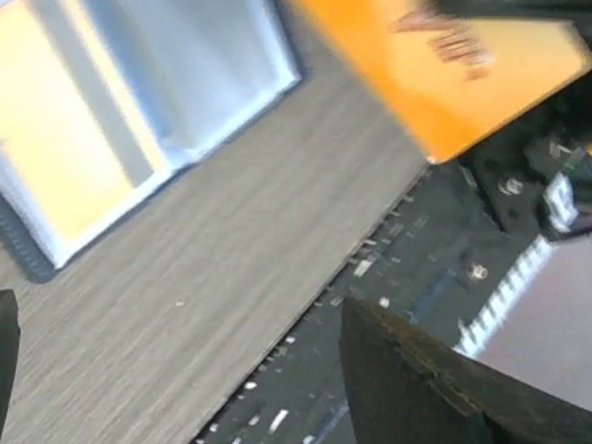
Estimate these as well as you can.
Operator: Between the surface at 169,144 and the surface at 331,403, which is nearer the lens?
Robot: The surface at 169,144 is in front.
Operator: Estimate the true distance between the orange credit card at 428,15 and the surface at 169,144. Use cm.
Robot: Approximately 11.6 centimetres.
Operator: What's the camera's distance to the surface at 233,350 in cm?
Robot: Maybe 33.4 centimetres.
